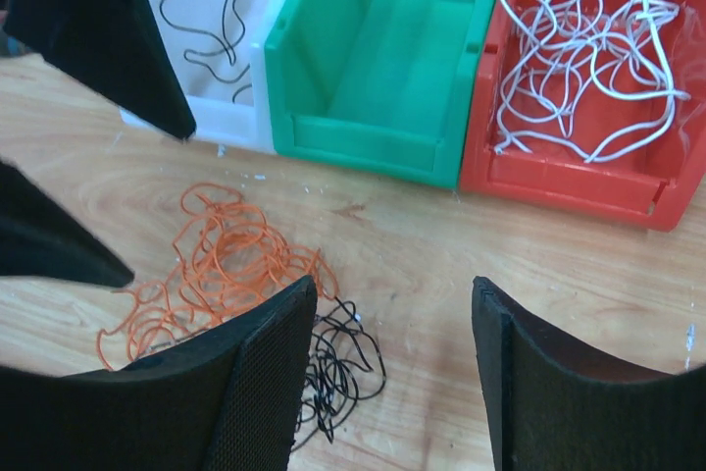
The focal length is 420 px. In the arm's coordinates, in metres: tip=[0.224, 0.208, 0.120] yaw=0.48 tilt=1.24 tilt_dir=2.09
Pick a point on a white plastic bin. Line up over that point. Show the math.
White plastic bin: pixel (229, 105)
Going straight down, the gripper lands at: (425, 333)
Offset right in the picture ≈ -0.120 m
Offset up in the picture ≈ 0.137 m
Picture right, in the arm's axes = (cos(yaw), sin(yaw)) = (cos(0.48), sin(0.48)) = (0.887, 0.462)
Picture up, in the arm's axes = (-sin(yaw), cos(yaw)) = (-0.462, 0.887)
Move = offset right × picture right + offset up × picture up = -0.120 × (0.887, 0.462) + 0.137 × (-0.462, 0.887) = (-0.170, 0.066) m
Target = tip + move = (0.224, 0.208) + (-0.170, 0.066) = (0.054, 0.274) m
Distance to move = √((-0.170)² + 0.066²) = 0.182 m
Lined up to begin with (within 0.02 m)? 0.182 ≥ 0.02, so no
